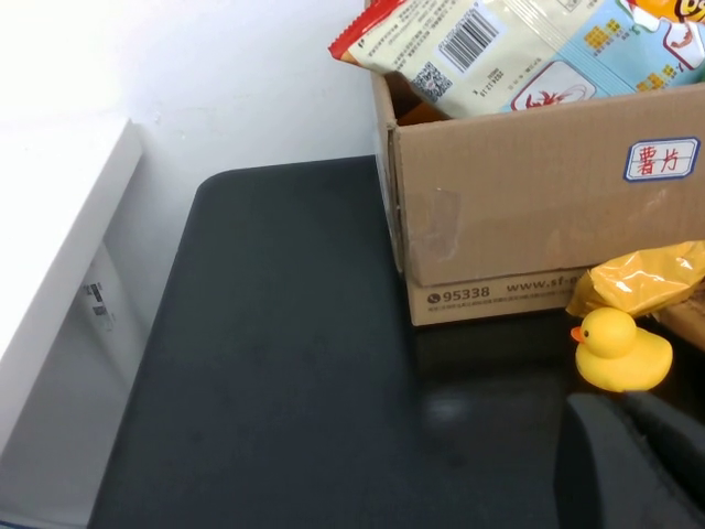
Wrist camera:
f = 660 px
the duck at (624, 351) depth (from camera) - 0.38 m
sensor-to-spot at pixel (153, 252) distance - 0.75 m
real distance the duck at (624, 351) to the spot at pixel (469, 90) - 0.17 m
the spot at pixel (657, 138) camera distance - 0.36 m
